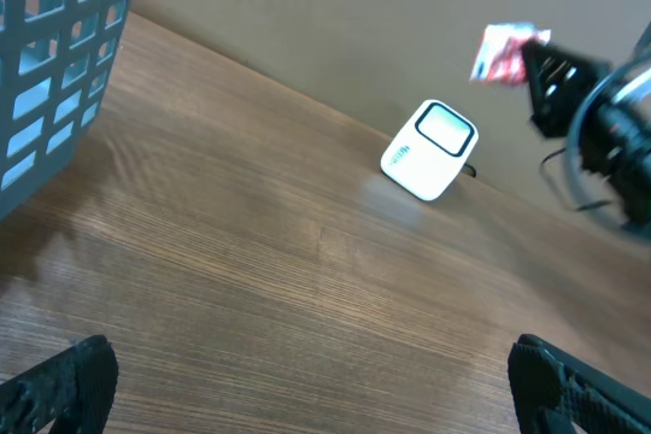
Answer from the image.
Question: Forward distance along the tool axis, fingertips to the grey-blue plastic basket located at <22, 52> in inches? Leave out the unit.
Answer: 3.9

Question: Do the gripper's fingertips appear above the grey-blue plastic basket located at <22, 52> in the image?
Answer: no

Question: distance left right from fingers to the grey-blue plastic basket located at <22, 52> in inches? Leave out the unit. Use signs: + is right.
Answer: -4.6

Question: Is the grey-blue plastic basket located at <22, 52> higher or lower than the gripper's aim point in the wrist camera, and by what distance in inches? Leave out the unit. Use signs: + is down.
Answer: -2.5

